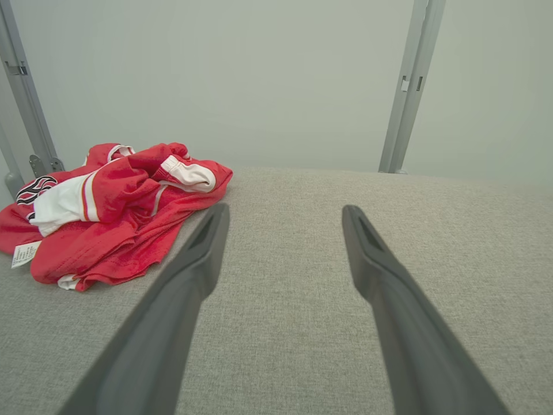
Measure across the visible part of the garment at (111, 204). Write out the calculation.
True size ≈ 20.8 cm
Edges: (35, 279), (174, 143)
Size in pixels = sqrt((174 - 35)^2 + (279 - 143)^2) = 194 px
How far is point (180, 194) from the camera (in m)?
0.34
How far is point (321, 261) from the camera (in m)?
0.28
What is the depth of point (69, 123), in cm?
78.5
